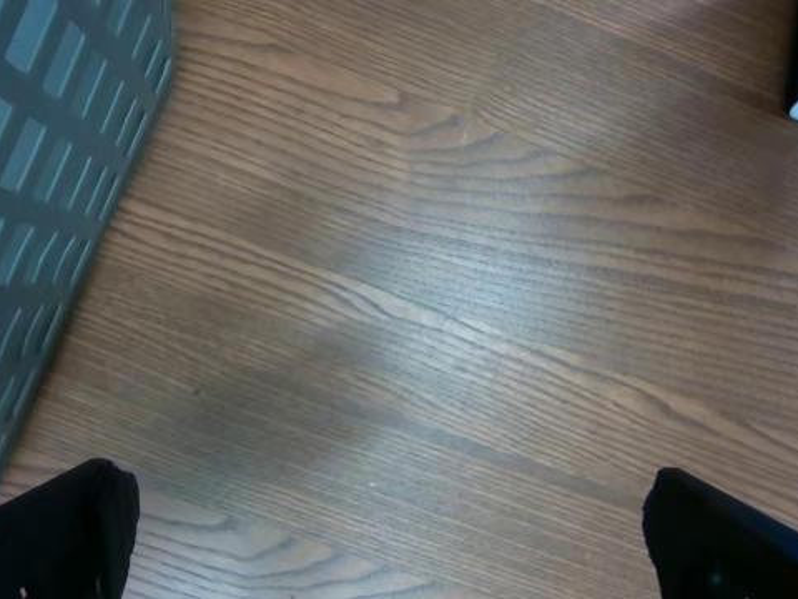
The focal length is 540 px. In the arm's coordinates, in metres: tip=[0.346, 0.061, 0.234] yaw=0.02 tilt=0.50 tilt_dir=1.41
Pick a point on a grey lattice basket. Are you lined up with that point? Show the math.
Grey lattice basket: at (9, 89)
Going straight down, the gripper lands at: (344, 368)
Error right in the image ~ -0.111 m
Error up in the image ~ 0.101 m
Image right, in the arm's axes = (cos(yaw), sin(yaw)) = (cos(0.02), sin(0.02)) = (1.000, 0.020)
Image up, in the arm's axes = (-sin(yaw), cos(yaw)) = (-0.020, 1.000)
Move = error right * image right + error up * image up = -0.111 * (1.000, 0.020) + 0.101 * (-0.020, 1.000) = (-0.113, 0.099) m
Target = tip + move = (0.346, 0.061) + (-0.113, 0.099) = (0.233, 0.160) m
Distance to move = sqrt((-0.113)**2 + 0.099**2) = 0.150 m
Lined up (within 0.02 m)? 0.150 >= 0.02, so no
